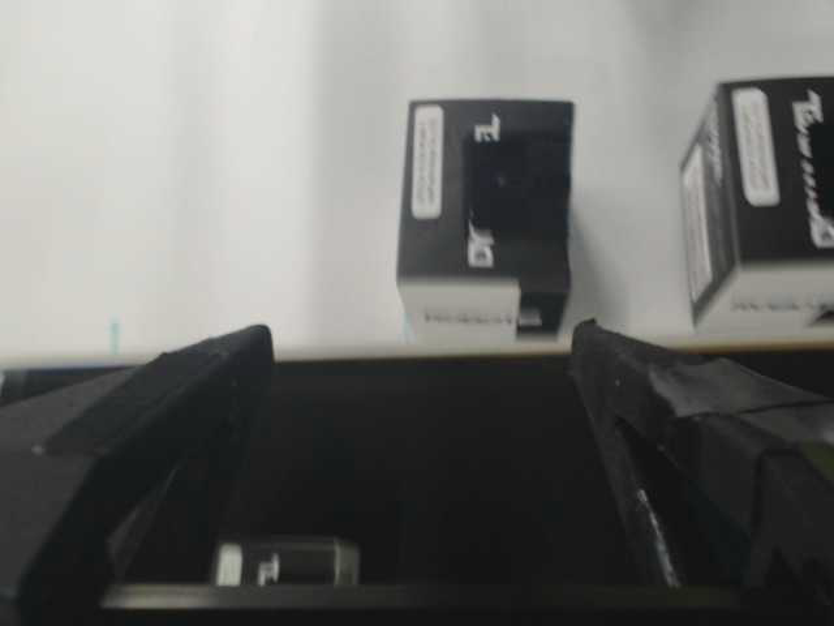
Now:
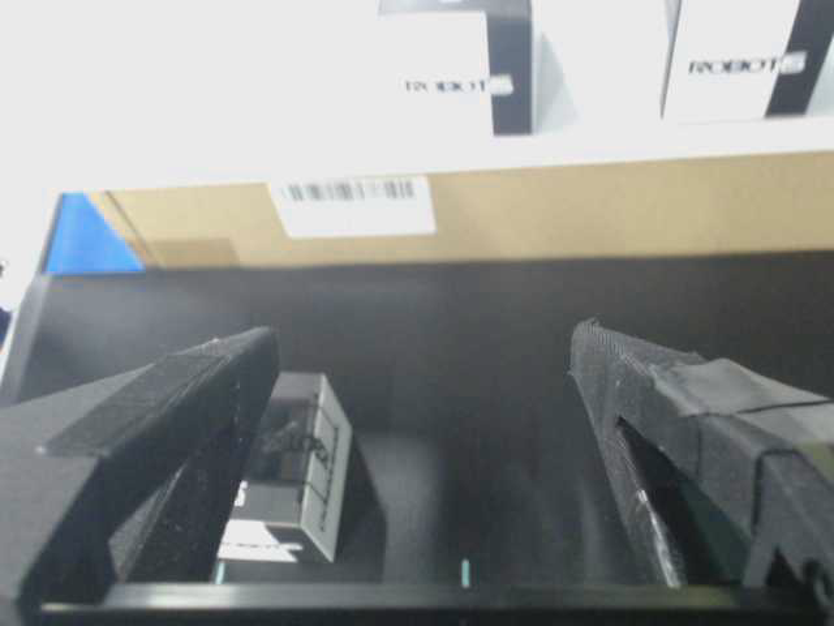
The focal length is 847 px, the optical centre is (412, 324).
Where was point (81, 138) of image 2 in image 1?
[60, 321]
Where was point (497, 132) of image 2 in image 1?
[520, 341]
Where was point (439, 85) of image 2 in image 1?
[463, 319]
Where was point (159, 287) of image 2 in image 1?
hidden
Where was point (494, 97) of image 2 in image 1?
[520, 326]
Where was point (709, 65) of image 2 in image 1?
[755, 306]
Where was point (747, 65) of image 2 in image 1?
[795, 307]
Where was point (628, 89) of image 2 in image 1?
[659, 284]
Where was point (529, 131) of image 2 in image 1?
[555, 339]
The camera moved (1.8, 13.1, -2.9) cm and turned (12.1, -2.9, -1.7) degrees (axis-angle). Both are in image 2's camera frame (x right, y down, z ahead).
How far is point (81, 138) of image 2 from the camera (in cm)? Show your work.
Same point in image 1: (60, 321)
Lens distortion: small
Corrected for the turn = (60, 321) rotated by (-12.1, 2.9, 1.7) degrees = (100, 491)
Disparity in y = 491 - 138 = 353 px
Pixels from centre = 491 - 324 = 167 px
Depth = (focal length × move down - pixels from centre × move ahead) / disparity = (847 × 13.1 - 167 × (-2.9)) / 353 = (11095.7 - (-484.3)) / 353 = 11580 / 353 = 32.8 cm
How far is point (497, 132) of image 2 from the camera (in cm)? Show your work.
Same point in image 1: (520, 341)
Lens distortion: small
Corrected for the turn = (520, 341) rotated by (-12.1, 2.9, 1.7) degrees = (564, 528)
Disparity in y = 528 - 132 = 396 px
Pixels from centre = 528 - 324 = 204 px
Depth = (focal length × move down - pixels from centre × move ahead) / disparity = (847 × 13.1 - 204 × (-2.9)) / 396 = (11095.7 - (-591.6)) / 396 = 11687.3 / 396 = 29.5 cm
